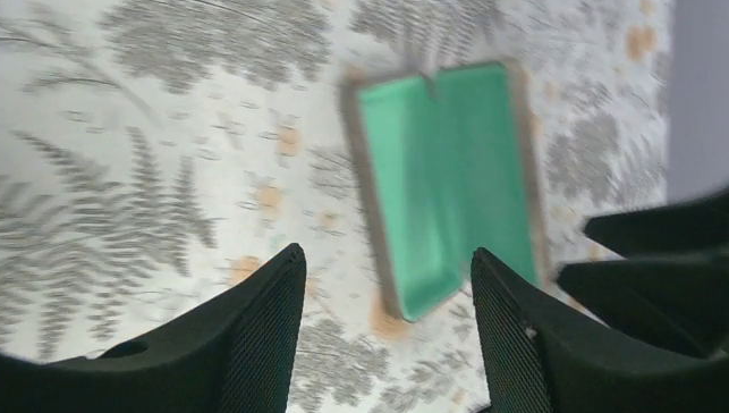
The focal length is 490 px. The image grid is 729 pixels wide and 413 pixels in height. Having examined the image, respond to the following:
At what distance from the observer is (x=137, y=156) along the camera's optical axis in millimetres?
236

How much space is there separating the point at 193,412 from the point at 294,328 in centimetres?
6.4

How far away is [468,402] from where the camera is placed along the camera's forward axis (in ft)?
1.335

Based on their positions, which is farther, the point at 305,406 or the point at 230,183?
the point at 305,406

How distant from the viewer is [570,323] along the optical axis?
86 millimetres

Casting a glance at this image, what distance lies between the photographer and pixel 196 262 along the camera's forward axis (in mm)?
257

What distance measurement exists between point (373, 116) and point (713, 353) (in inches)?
8.84

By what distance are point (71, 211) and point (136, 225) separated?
0.027 meters

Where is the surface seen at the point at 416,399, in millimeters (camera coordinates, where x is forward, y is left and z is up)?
(367, -40, -145)

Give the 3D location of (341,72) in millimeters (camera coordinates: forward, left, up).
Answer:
(301, 14, 83)

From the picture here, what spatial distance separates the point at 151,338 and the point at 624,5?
59.8 centimetres

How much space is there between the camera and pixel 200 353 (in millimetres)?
74

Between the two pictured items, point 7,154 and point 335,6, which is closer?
point 7,154

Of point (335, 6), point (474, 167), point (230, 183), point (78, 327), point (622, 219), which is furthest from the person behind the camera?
point (474, 167)

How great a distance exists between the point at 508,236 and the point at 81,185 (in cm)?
31.9

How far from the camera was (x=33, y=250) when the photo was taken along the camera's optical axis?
0.703 ft

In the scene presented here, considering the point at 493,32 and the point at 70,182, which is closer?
the point at 70,182

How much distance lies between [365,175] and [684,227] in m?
0.209

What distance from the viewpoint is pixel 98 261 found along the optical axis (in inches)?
9.04

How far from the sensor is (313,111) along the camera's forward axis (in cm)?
29.1

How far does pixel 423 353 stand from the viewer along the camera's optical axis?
0.368 m

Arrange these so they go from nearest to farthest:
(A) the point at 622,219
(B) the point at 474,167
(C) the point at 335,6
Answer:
(C) the point at 335,6, (A) the point at 622,219, (B) the point at 474,167

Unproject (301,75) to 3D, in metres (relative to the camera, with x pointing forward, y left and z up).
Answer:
(0.283, 0.036, 0.076)
